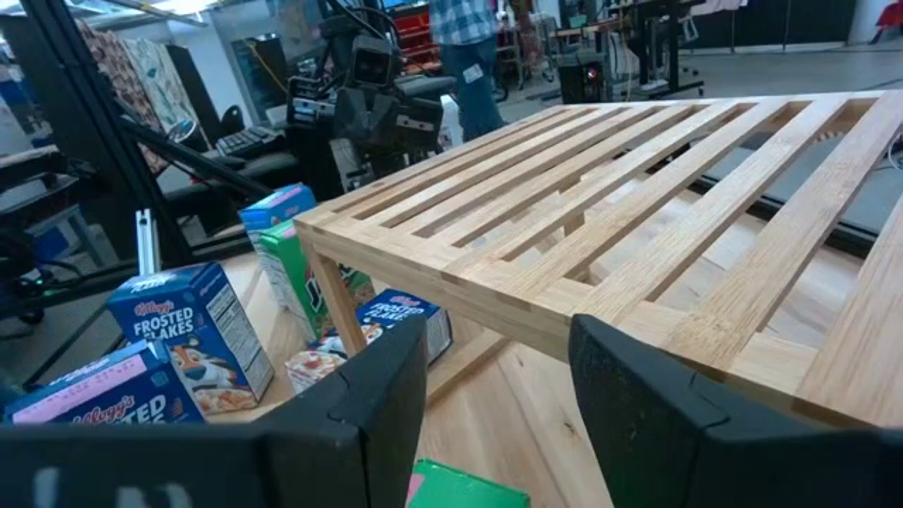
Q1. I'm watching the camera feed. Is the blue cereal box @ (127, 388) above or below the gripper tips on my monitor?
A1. below

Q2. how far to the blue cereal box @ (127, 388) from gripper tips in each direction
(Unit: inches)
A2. left 7.3; down 3.8; forward 4.2

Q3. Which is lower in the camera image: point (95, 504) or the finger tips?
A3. point (95, 504)

